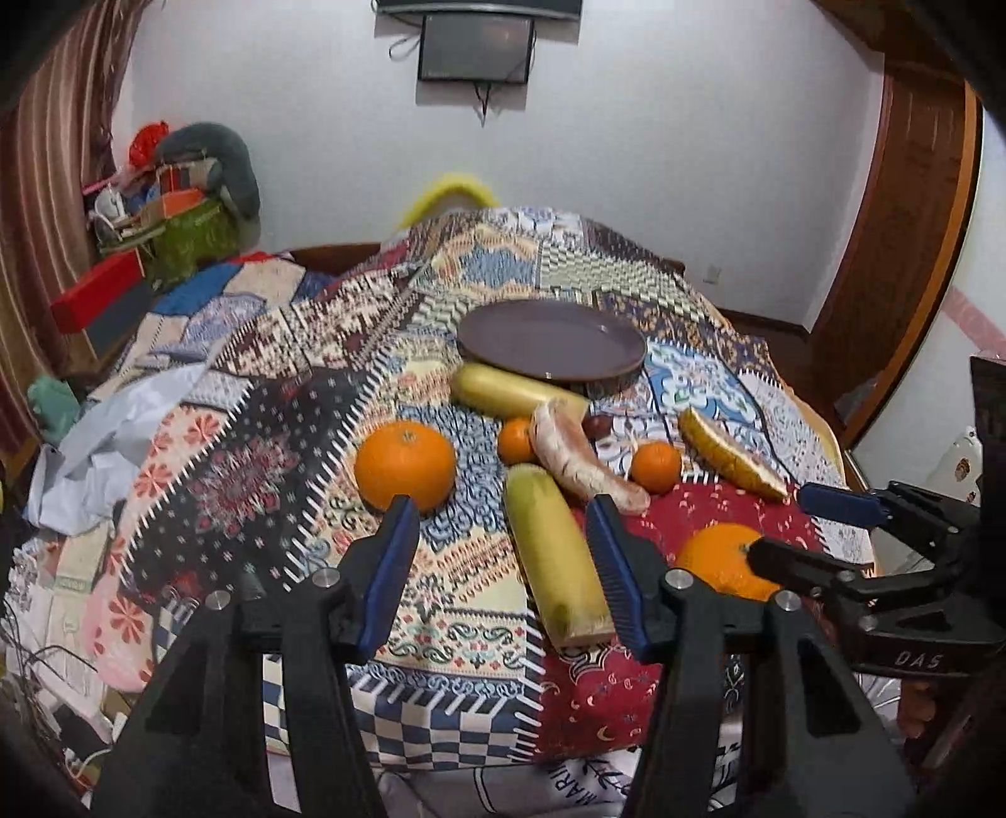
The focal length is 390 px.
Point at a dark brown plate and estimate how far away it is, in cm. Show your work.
Location: (564, 341)
Endpoints: (458, 328), (646, 352)
Size in the image = √((646 - 458)² + (352 - 328)²) = 190 px
Physical size ≈ 19.2 cm
Depth = focal length × physical size / size in the image = 390 × 19.2 / 190 = 39.4 cm
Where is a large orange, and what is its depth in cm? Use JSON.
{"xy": [403, 458], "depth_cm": 21.4}
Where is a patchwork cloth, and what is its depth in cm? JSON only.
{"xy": [466, 686], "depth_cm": 15.2}
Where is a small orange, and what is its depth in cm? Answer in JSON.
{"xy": [654, 467], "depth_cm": 25.0}
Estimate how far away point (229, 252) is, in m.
1.264
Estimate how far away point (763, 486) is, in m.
0.246
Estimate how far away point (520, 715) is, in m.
0.143
